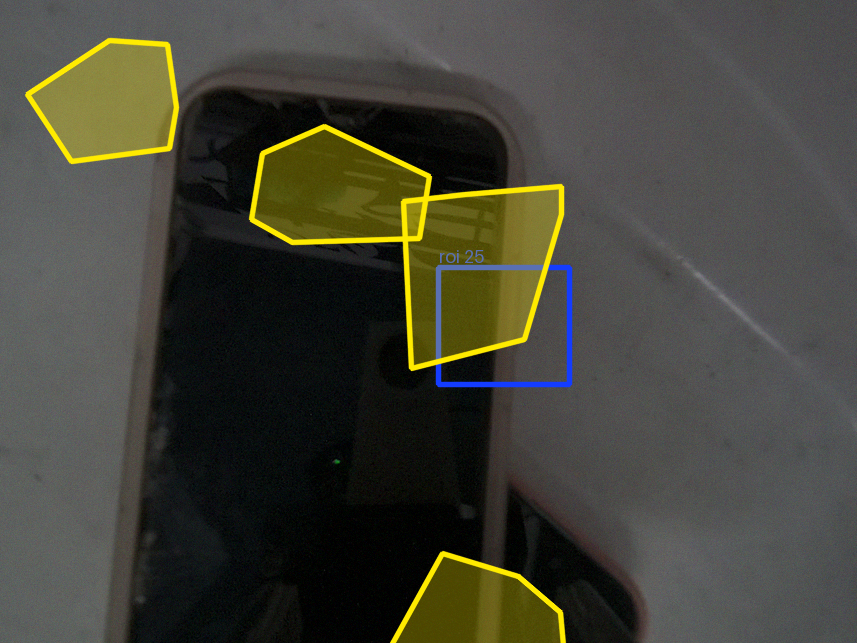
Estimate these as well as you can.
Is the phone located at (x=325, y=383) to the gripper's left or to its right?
left
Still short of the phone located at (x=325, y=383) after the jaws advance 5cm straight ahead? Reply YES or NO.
NO
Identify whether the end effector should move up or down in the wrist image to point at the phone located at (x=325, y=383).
up
